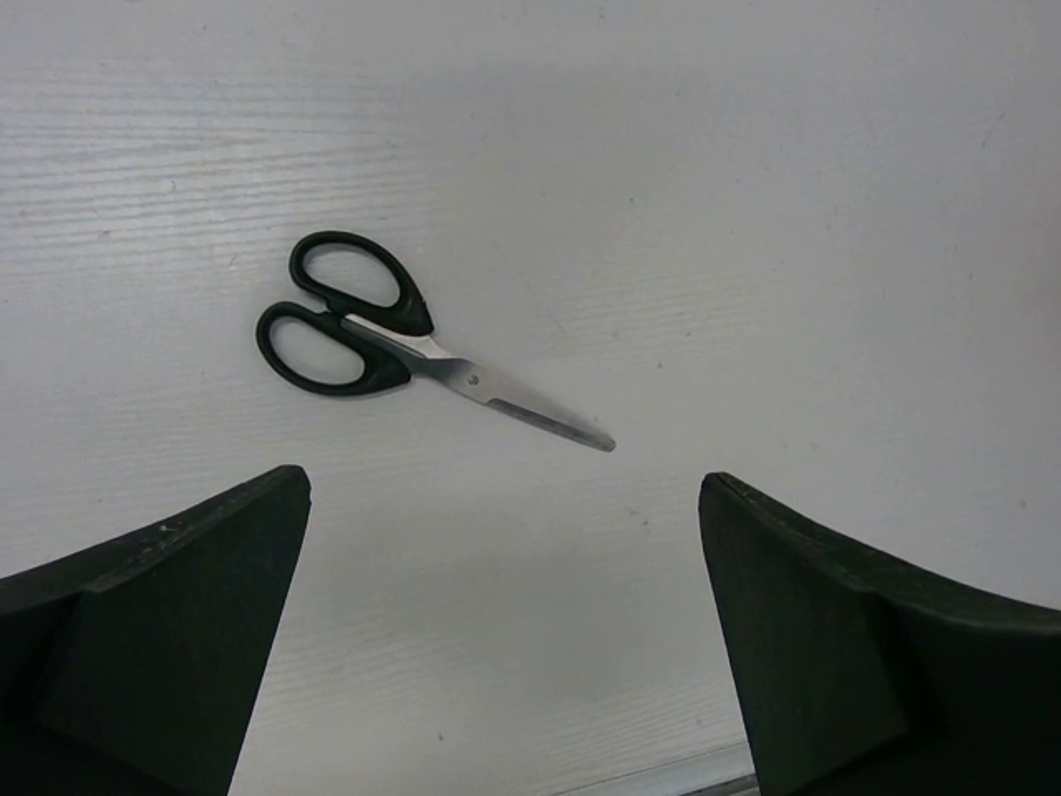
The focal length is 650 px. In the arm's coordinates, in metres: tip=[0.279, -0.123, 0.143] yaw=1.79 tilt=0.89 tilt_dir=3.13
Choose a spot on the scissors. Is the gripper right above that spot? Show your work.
Scissors: at (395, 347)
Where the gripper would land: (428, 440)
Gap right in the picture ≈ -0.014 m
Gap up in the picture ≈ 0.038 m
Picture right, in the arm's axes = (cos(yaw), sin(yaw)) = (cos(1.79), sin(1.79)) = (-0.217, 0.976)
Picture up, in the arm's axes = (-sin(yaw), cos(yaw)) = (-0.976, -0.217)
Move = gap right × picture right + gap up × picture up = -0.014 × (-0.217, 0.976) + 0.038 × (-0.976, -0.217) = (-0.034, -0.022) m
Goal = tip + move = (0.279, -0.123) + (-0.034, -0.022) = (0.245, -0.145) m
Length of the move = √((-0.034)² + (-0.022)²) = 0.040 m
Lined up (within 0.02 m)? 0.040 ≥ 0.02, so no
